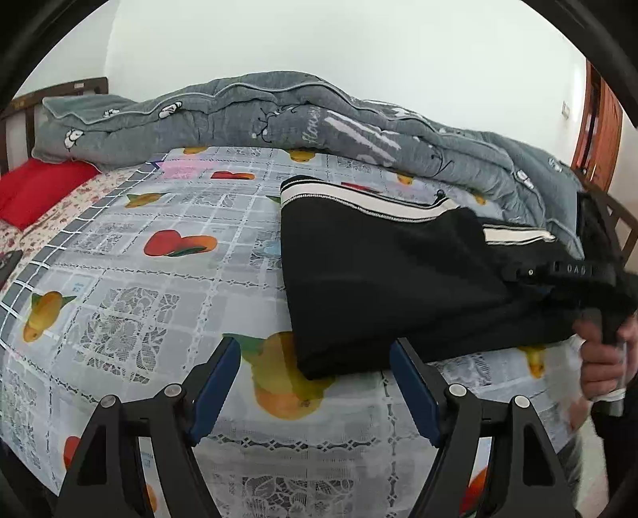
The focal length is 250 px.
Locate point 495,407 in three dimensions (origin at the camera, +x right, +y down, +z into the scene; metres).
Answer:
(0.064, 0.046, 0.060)

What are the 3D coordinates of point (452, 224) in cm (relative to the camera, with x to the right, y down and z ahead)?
(16.4, -6.2, 25.6)

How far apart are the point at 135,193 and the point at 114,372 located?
329 mm

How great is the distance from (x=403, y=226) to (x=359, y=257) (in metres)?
0.093

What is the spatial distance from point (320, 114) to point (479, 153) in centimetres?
40.8

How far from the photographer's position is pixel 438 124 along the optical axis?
0.497 meters

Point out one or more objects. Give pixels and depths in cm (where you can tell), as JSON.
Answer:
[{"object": "rolled grey quilt", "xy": [279, 116], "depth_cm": 46.5}, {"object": "red pillow", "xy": [36, 191]}, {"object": "wooden door", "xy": [598, 128]}, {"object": "fruit-print cover", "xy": [160, 259], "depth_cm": 20.2}]

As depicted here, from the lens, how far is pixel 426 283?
0.189m

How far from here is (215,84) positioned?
45.6cm

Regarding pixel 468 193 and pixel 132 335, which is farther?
pixel 468 193

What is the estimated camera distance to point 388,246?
0.736 feet

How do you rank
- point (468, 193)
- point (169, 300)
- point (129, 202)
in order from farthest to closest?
1. point (468, 193)
2. point (129, 202)
3. point (169, 300)

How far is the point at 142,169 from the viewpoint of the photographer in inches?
15.47

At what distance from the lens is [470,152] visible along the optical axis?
18.36 inches

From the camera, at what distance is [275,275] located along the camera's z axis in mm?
210

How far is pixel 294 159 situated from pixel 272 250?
1.053 ft

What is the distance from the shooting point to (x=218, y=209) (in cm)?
29.0

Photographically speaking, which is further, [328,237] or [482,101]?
[482,101]
